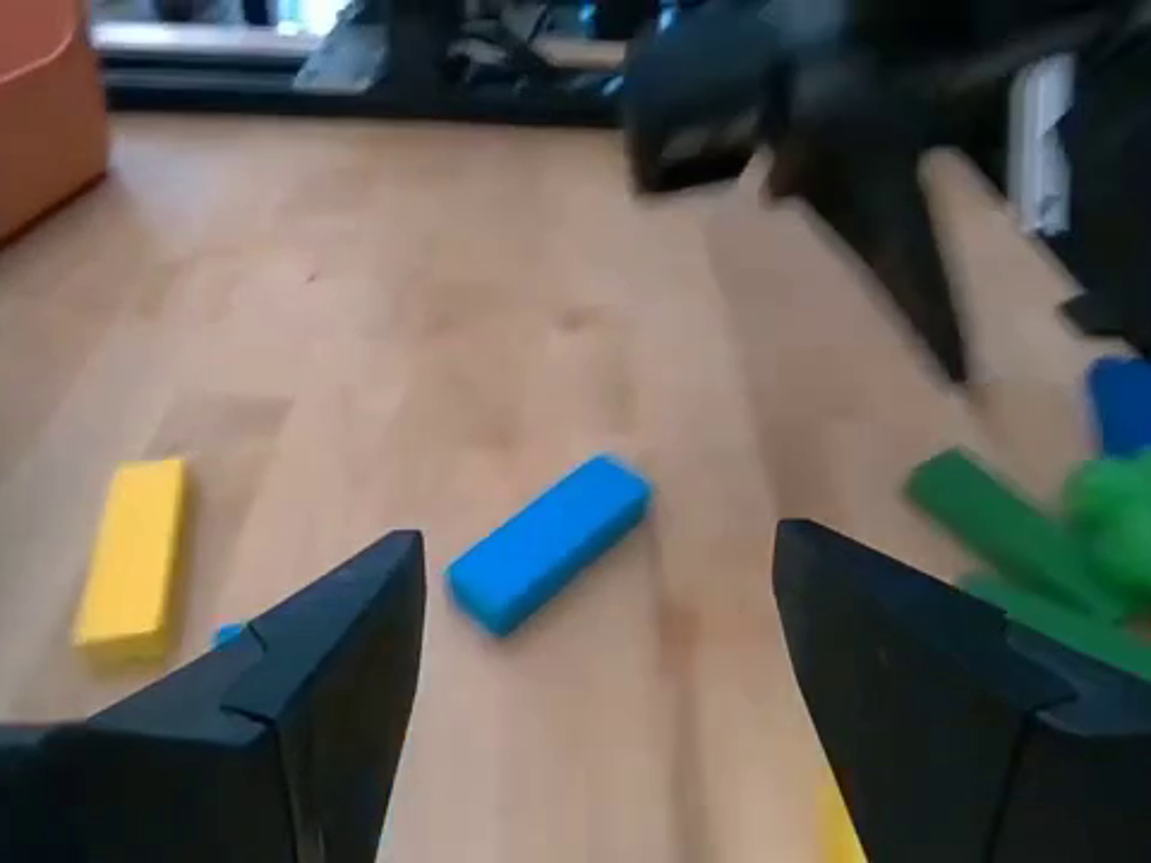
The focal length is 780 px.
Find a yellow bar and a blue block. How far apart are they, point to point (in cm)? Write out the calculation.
Yellow bar: pixel (133, 557), depth ≈ 24.1 cm
Blue block: pixel (552, 540), depth ≈ 25.0 cm
Difference in the image plane ≈ 13.1 cm
Depth difference = 25.0 - 24.1 = 0.9 cm
Distance = sqrt(difference in the image plane^2 + depth difference^2) = sqrt(13.1^2 + 0.9^2) = 13.1 cm
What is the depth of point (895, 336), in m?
0.36
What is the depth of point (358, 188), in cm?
45.0
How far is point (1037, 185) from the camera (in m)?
0.44
